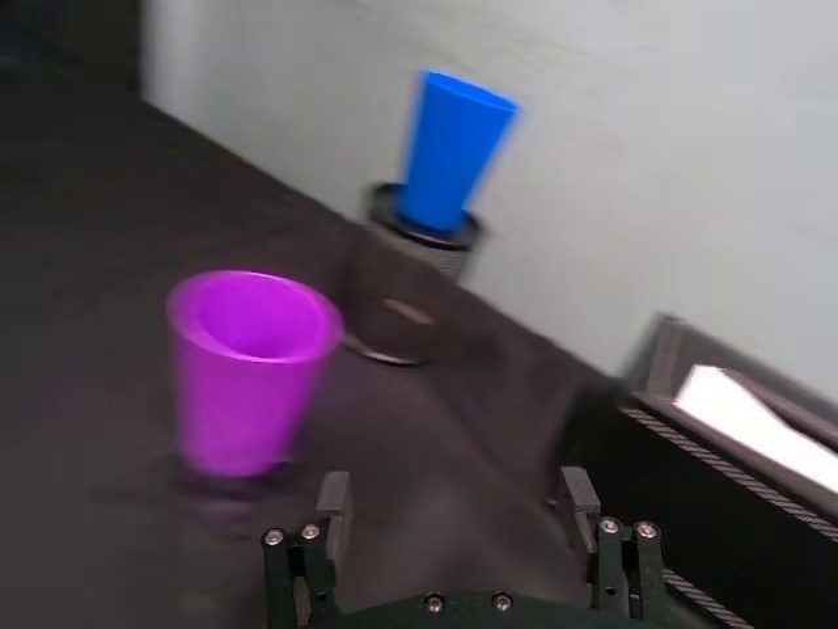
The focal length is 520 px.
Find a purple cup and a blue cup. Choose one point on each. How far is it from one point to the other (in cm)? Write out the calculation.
Purple cup: pixel (254, 334), depth: about 25.8 cm
Blue cup: pixel (464, 118), depth: about 28.3 cm
Difference across the image: about 15.9 cm
Depth difference = 28.3 - 25.8 = 2.5 cm
Straight-line distance = sqrt(difference across the image^2 + depth difference^2) = sqrt(15.9^2 + 2.5^2) = 16.1 cm
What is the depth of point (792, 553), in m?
0.236
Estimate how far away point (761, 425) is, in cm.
25.9
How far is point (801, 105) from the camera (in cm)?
53.6
